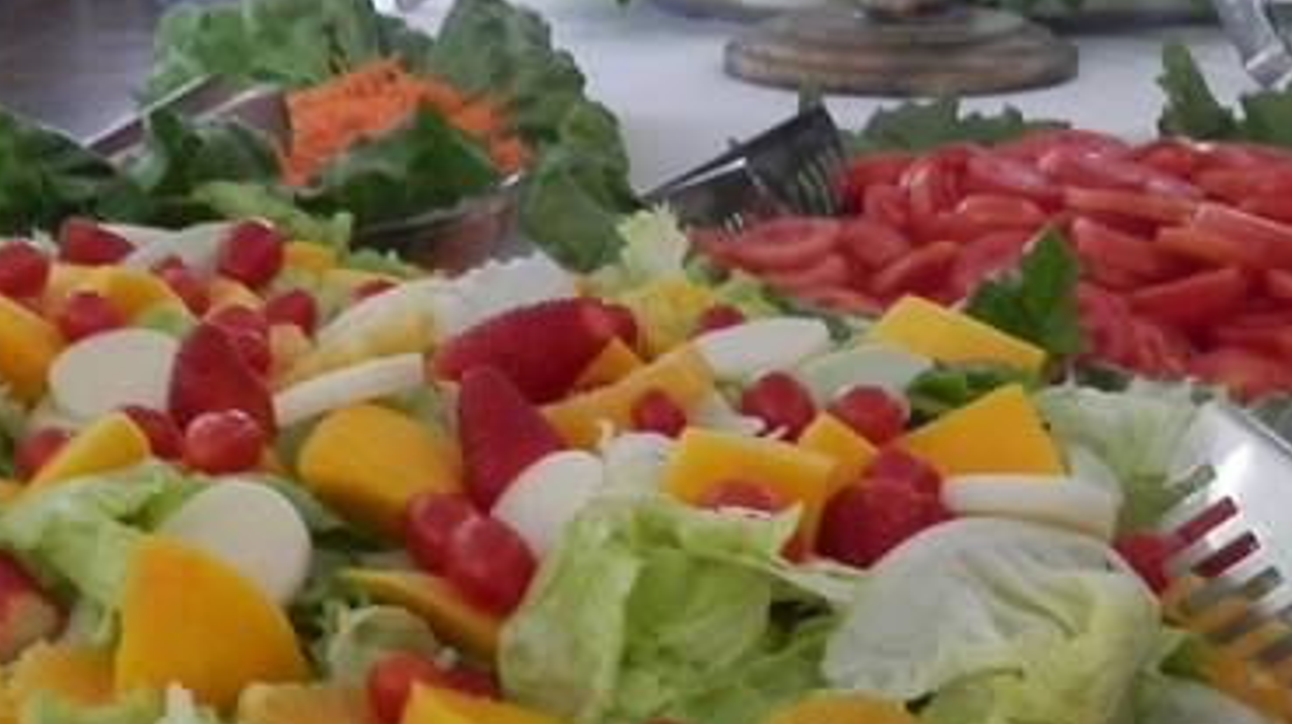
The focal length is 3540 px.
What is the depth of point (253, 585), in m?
0.82
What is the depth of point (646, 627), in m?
0.80
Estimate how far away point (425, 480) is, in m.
0.86
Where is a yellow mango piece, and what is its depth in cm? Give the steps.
Pixel: (197, 627)
Edges: (124, 592), (306, 673)
Size in pixels = √((306 - 124)² + (673 - 592)²) = 199 px
Real size ≈ 4.5 cm
Depth = focal length × real size / size in pixels = 3540 × 4.5 / 199 = 80.1 cm
